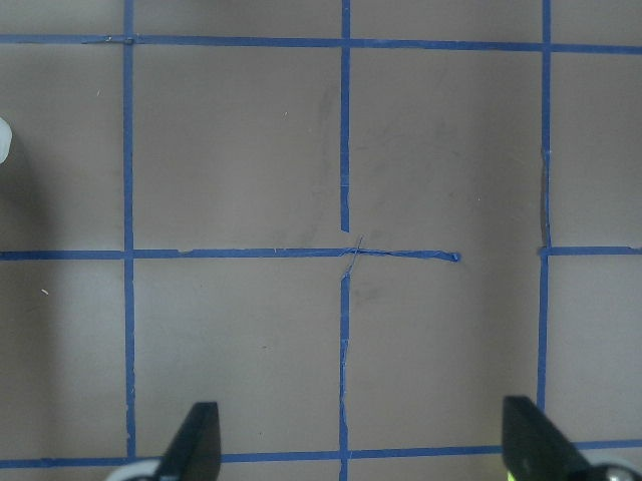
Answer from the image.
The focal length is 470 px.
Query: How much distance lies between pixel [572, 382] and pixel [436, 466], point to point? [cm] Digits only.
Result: 19.2
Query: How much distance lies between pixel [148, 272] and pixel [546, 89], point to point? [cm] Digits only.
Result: 50.2
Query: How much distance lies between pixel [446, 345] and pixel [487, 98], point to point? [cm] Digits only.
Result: 29.1
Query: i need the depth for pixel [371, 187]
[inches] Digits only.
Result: 21.0
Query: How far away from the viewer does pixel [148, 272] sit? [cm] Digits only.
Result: 52.3
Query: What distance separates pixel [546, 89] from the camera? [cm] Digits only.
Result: 54.1
